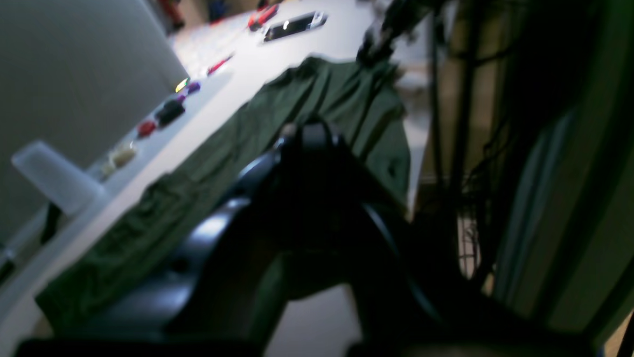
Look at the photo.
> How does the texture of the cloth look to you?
It looks soft and wrinkled, with uneven, rumpled edges.
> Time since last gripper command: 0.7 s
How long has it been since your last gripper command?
It has been 0.7 seconds since my last gripper command.
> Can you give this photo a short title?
Dark green cloth on a table
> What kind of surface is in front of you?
It is a pale, smooth tabletop with a cloth and various small items on it.
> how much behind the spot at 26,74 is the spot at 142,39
211 mm
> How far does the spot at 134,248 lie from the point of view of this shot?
433 mm
